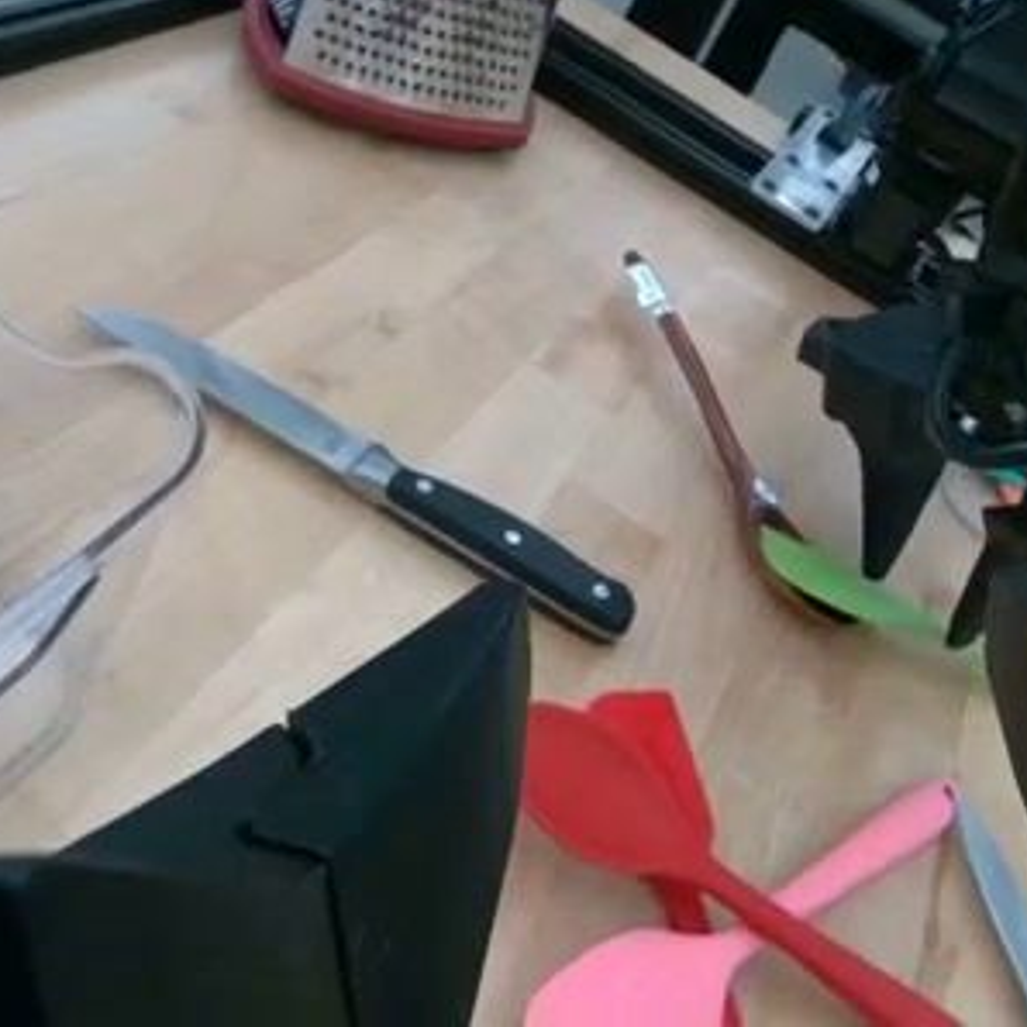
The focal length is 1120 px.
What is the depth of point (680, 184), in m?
0.68
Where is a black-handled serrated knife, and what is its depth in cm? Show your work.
Pixel: (449, 515)
Opposite edges: (121, 310), (628, 624)
Span in pixels = sqrt((628 - 121)^2 + (624 - 310)^2) = 596 px
Actual span ≈ 21.5 cm
Depth = focal length * actual span / span in pixels = 1120 * 21.5 / 596 = 40.4 cm
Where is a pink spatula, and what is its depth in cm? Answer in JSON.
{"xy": [649, 977], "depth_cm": 30.1}
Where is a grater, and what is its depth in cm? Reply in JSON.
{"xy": [398, 22], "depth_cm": 53.5}
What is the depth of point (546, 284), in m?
0.54
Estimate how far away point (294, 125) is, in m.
0.54
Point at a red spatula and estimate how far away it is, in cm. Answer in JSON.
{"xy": [594, 797], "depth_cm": 31.9}
